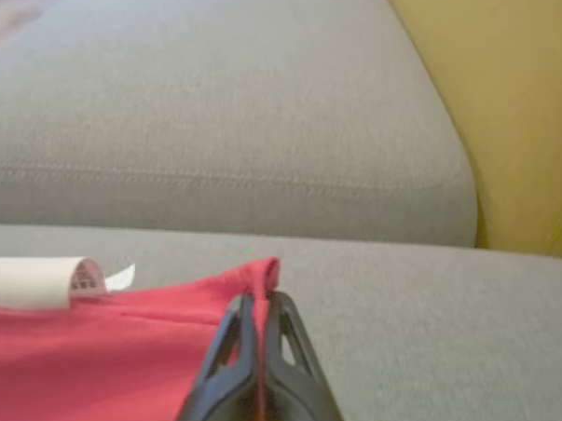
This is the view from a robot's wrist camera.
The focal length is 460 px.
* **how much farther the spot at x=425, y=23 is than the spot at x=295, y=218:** 321 mm.
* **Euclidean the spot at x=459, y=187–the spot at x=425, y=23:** 386 mm.
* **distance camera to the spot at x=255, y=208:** 402 mm.
